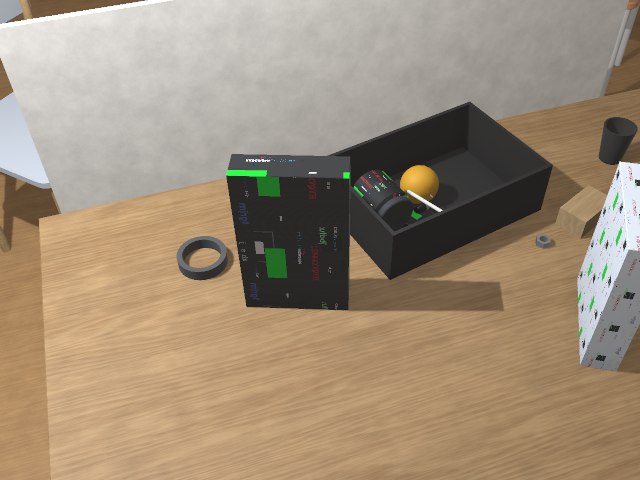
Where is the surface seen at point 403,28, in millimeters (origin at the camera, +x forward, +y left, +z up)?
(1806, -216, 548)

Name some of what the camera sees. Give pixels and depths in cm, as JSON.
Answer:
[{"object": "cup", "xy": [616, 139], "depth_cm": 150.1}, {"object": "jar", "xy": [385, 198], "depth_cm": 131.4}]

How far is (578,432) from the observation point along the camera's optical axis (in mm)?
1100

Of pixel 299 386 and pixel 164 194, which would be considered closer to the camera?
pixel 299 386

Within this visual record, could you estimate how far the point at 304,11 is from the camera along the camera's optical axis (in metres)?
1.688

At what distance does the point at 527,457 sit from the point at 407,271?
41.5 cm

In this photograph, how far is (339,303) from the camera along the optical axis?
4.165ft

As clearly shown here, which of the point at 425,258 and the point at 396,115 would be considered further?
the point at 396,115

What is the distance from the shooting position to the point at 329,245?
1.163 metres

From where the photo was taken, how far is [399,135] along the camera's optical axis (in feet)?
4.840

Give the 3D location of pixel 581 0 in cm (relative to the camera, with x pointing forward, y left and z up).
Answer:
(191.9, -72.0, 66.0)

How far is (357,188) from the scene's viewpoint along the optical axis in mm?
1359

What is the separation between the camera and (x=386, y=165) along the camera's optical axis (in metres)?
1.514

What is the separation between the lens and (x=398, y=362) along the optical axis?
47.25 inches

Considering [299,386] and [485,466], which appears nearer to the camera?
[485,466]

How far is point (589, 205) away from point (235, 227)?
2.388ft

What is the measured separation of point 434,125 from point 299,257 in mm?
513
